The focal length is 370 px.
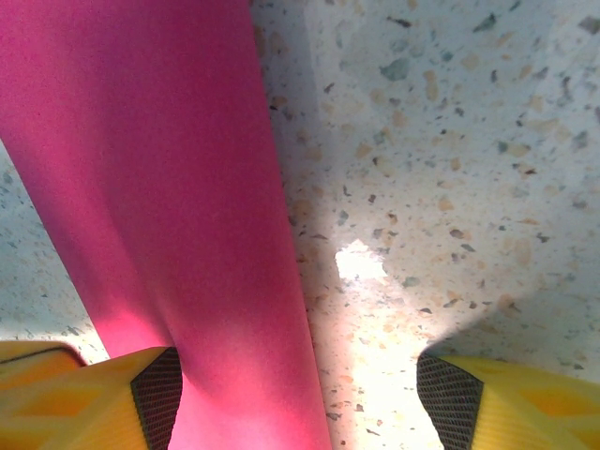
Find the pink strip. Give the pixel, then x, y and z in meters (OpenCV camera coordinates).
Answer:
(160,159), at (-0.027, -0.013, 0.071)

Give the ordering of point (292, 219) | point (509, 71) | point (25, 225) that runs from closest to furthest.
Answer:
point (509, 71), point (292, 219), point (25, 225)

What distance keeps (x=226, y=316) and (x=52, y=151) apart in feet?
0.191

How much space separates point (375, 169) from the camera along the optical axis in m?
0.071

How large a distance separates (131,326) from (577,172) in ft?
0.376

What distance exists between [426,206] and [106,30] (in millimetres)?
66

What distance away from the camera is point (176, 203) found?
0.074 metres

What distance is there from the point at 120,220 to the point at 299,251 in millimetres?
43

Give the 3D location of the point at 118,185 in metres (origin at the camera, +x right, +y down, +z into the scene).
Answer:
(-0.040, -0.010, 0.080)

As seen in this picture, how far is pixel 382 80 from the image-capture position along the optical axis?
0.209 feet

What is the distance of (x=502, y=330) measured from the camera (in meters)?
0.078

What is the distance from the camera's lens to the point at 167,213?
0.075 metres

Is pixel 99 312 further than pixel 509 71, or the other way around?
pixel 99 312

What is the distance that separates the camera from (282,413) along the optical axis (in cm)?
9.5

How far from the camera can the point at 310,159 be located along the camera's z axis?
2.94 inches

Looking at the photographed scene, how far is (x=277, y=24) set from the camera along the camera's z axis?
0.065m

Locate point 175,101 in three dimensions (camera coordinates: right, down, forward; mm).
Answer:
(-22, -23, 65)

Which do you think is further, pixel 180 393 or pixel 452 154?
pixel 180 393
